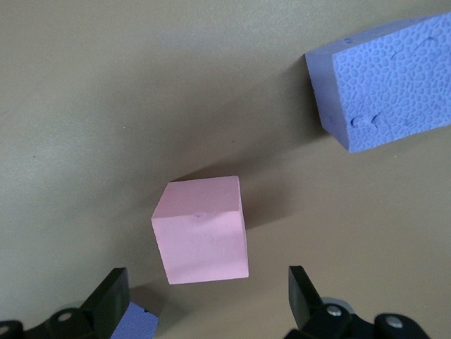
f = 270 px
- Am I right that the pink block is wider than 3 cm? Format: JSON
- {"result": true}
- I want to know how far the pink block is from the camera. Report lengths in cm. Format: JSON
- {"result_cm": 18.3}
